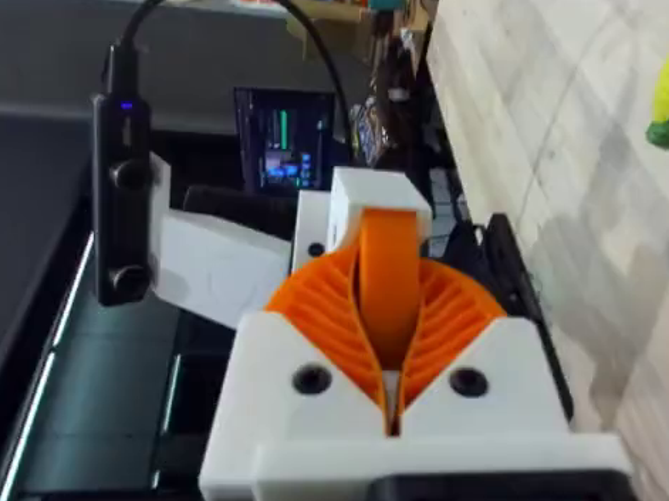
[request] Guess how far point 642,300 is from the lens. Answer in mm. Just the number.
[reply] 272
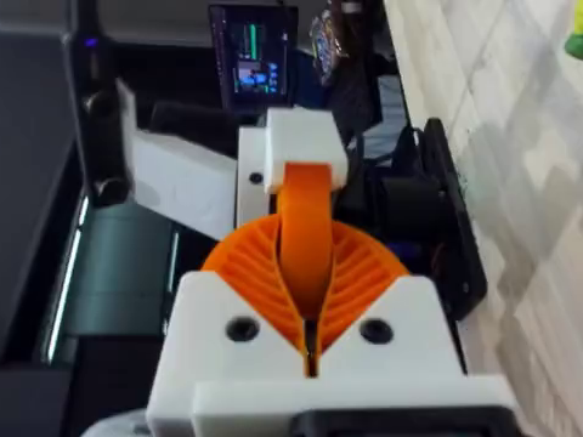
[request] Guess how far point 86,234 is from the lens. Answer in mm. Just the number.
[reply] 3083
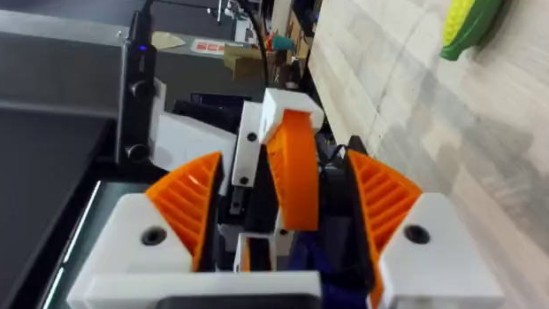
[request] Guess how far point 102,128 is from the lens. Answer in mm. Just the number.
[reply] 3084
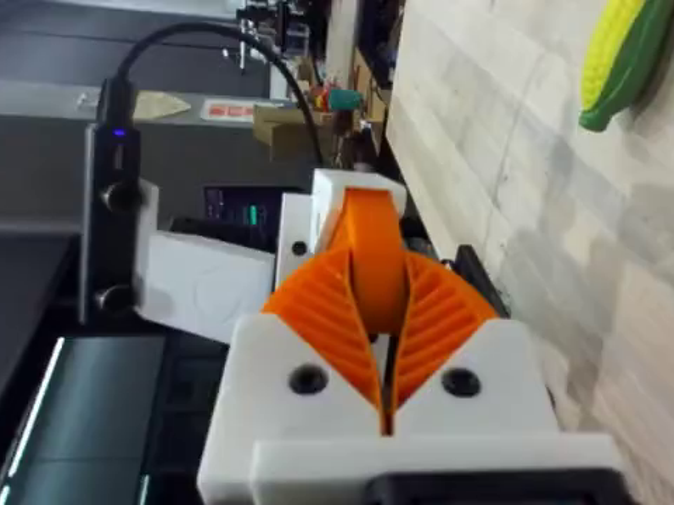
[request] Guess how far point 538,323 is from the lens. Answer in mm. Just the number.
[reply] 371
